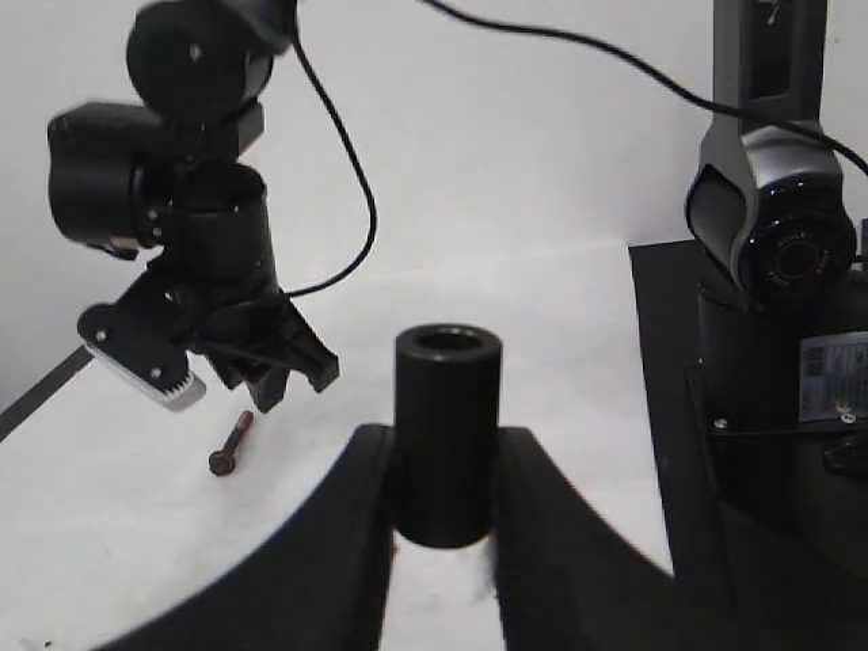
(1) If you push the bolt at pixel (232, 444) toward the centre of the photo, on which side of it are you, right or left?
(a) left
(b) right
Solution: a
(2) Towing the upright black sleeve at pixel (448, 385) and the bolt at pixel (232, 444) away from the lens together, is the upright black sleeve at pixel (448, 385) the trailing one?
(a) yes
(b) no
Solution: a
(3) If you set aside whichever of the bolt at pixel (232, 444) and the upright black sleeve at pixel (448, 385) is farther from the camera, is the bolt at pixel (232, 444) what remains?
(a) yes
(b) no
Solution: b
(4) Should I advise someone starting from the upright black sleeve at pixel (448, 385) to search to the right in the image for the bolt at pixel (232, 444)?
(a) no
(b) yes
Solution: a
